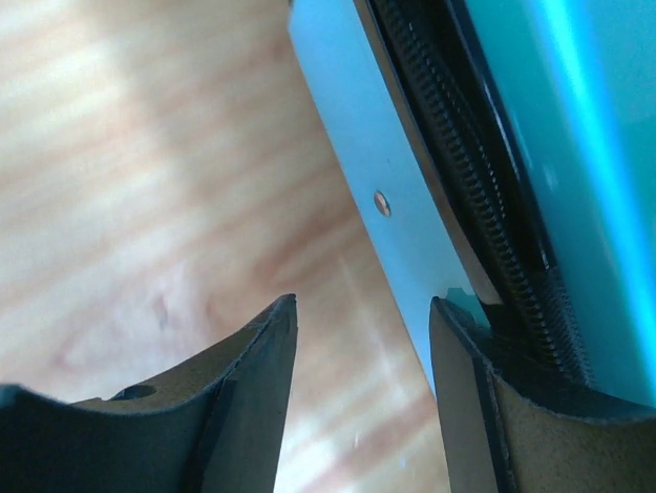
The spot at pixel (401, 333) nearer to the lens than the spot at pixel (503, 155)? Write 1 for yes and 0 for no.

0

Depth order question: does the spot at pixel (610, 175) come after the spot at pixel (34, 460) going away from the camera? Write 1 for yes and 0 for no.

1

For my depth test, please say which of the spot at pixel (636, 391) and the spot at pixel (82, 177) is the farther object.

Farther: the spot at pixel (82, 177)

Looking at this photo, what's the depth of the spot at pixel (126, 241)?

The spot at pixel (126, 241) sits about 18.4 cm away.

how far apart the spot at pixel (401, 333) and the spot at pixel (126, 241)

That's roughly 12.3 cm.

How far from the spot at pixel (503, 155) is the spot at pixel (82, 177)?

Approximately 15.6 cm.

